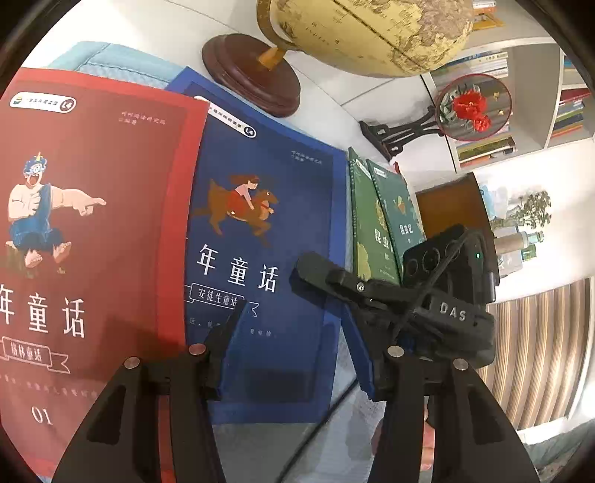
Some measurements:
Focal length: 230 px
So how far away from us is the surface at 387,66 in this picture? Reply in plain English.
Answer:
The distance from the camera to the surface at 387,66 comes out to 13.1 centimetres.
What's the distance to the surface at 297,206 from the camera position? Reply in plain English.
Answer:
The image puts the surface at 297,206 at a depth of 17.8 centimetres.
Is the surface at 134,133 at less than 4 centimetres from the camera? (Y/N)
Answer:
N.
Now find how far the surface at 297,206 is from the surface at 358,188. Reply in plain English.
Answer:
The distance from the surface at 358,188 to the surface at 297,206 is 13.8 centimetres.
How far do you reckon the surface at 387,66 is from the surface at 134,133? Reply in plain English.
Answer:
The straight-line distance between the surface at 387,66 and the surface at 134,133 is 18.8 centimetres.
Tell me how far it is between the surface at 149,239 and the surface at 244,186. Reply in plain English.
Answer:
Between the surface at 149,239 and the surface at 244,186, the distance is 7.4 centimetres.
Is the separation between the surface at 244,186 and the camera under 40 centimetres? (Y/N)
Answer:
Y.
